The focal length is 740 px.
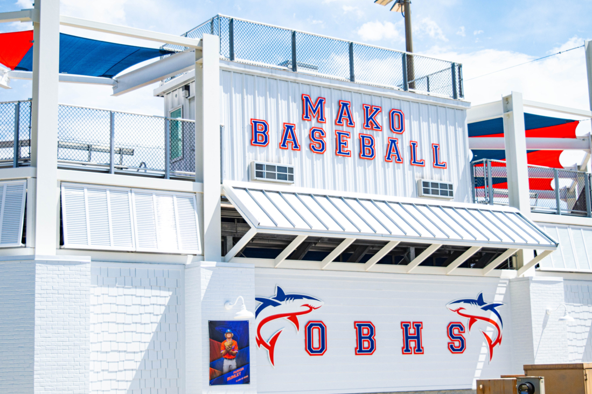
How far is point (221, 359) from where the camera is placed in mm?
15819

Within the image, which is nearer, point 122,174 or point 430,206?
point 122,174

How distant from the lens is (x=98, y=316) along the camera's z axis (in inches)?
597

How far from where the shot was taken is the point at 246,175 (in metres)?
18.5

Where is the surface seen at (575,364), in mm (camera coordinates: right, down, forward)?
(5704, 3417, 15102)

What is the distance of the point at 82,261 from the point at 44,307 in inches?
45.7

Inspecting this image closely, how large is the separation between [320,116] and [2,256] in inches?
354

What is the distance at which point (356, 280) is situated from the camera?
18639 millimetres

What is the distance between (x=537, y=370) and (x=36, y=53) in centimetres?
1264

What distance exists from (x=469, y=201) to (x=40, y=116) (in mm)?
12643

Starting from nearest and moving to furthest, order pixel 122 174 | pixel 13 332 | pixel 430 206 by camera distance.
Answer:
1. pixel 13 332
2. pixel 122 174
3. pixel 430 206

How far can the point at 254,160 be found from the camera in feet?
61.1

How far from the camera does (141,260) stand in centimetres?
1602

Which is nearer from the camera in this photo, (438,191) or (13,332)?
(13,332)

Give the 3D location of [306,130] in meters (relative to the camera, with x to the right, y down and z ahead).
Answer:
(0.29, -1.77, 19.63)

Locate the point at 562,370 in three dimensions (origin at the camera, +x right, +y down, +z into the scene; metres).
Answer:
(5.52, 3.59, 15.35)

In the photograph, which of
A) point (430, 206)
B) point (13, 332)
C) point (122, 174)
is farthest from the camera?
point (430, 206)

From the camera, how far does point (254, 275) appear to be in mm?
17110

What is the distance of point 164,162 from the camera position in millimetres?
17125

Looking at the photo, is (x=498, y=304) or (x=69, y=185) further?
(x=498, y=304)

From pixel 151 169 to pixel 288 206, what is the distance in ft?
10.7

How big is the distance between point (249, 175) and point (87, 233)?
15.4 ft

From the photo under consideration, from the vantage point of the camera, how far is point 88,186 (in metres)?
15.7
